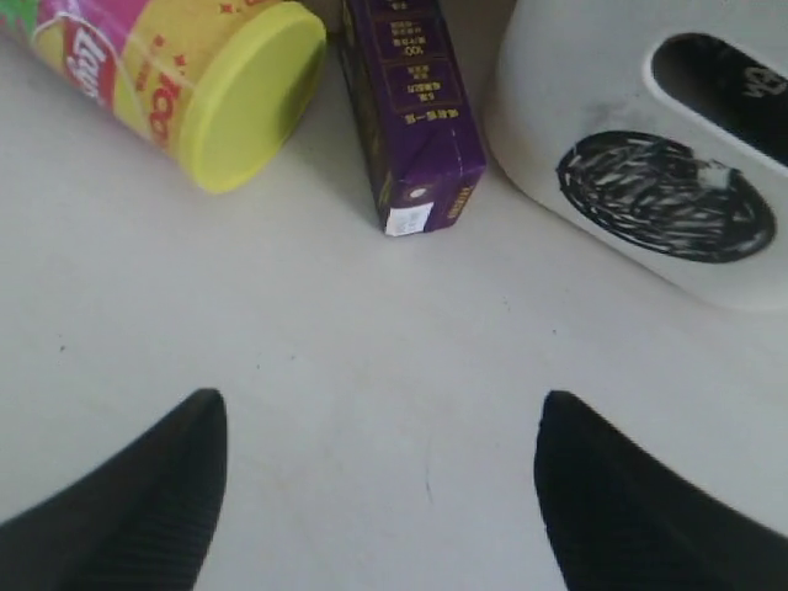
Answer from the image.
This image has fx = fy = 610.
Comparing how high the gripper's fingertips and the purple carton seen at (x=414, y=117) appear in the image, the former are lower.
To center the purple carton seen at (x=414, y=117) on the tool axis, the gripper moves 0.9 centimeters right and 4.9 centimeters up.
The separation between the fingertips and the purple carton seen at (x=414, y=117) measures 11.6 centimeters.
